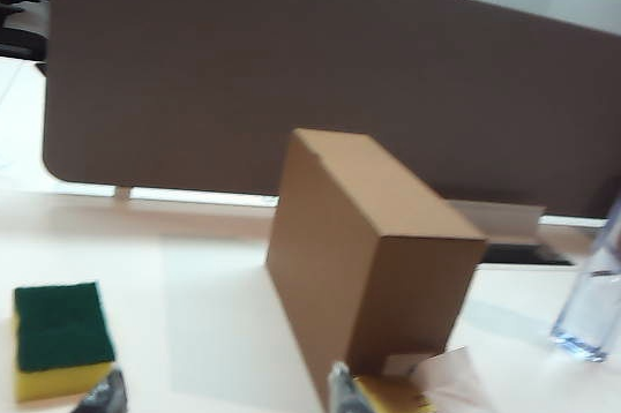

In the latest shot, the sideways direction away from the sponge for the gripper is right.
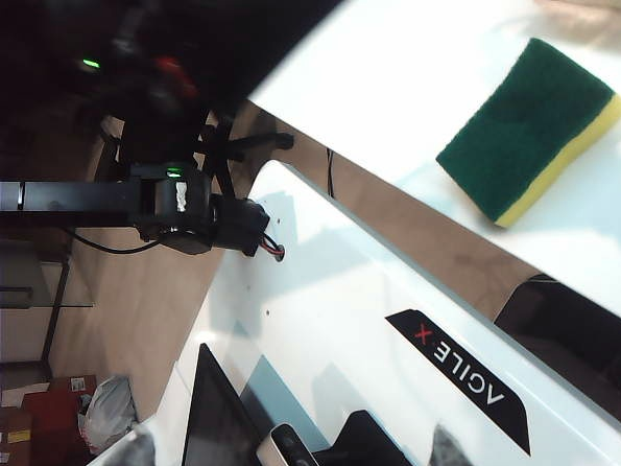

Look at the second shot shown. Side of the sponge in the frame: right.
